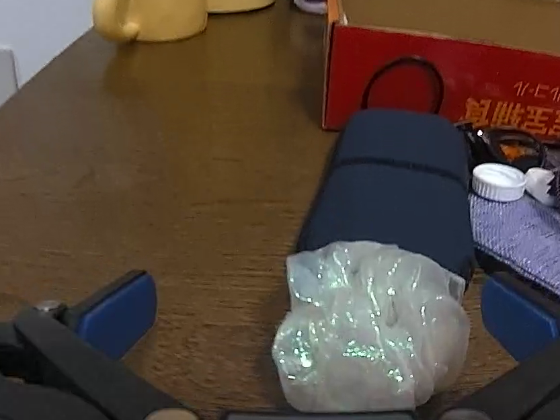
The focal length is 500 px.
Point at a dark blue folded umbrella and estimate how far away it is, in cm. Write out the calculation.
Location: (393, 190)
Edges: (322, 175), (469, 200)
Apparent size = √((469 - 322)² + (200 - 175)²) = 149 px
True size ≈ 7.0 cm
Depth = focal length × true size / apparent size = 500 × 7.0 / 149 = 23.5 cm
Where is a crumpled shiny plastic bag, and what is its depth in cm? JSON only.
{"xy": [366, 324], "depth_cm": 12.4}
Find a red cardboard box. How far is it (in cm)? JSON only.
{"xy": [454, 90], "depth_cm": 29.8}
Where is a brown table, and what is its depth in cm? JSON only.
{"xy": [158, 143], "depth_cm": 29.4}
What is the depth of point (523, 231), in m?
0.22
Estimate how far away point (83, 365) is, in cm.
7.1
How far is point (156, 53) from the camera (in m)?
0.42
